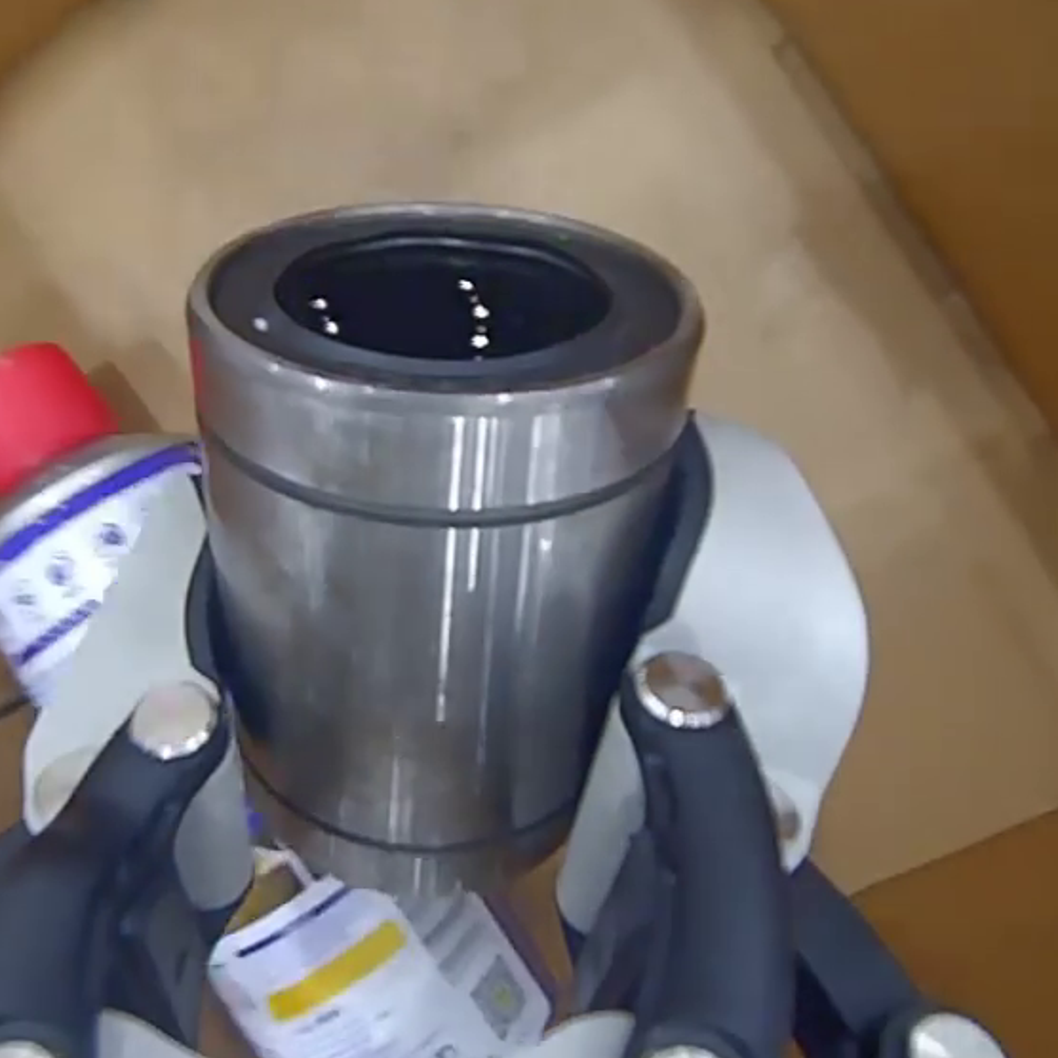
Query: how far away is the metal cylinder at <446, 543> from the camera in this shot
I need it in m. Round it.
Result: 0.08 metres
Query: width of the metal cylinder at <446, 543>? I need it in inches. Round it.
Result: 2 inches
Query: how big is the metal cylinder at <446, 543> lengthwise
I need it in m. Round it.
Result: 0.08 metres
